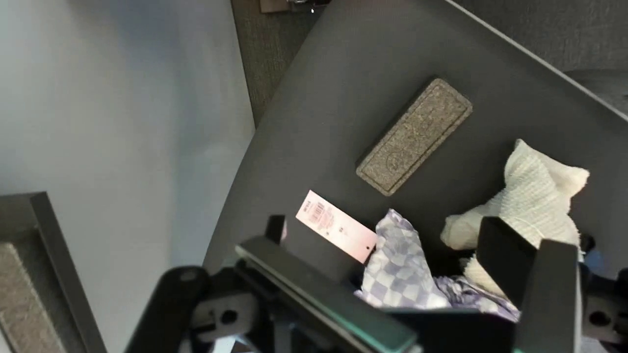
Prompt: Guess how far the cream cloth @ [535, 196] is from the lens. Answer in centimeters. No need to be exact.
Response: 34 centimeters or so.

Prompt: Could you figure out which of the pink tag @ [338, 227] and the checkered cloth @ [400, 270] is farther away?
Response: The more distant is the pink tag.

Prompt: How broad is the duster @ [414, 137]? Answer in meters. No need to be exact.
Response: Maybe 0.05 meters.

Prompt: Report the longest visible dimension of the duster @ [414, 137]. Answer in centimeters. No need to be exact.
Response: It's 13 centimeters long.

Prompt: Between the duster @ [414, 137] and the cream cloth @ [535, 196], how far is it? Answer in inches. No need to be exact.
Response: It's about 5 inches.

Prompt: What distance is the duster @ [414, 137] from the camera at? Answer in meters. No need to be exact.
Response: 0.39 meters from the camera.

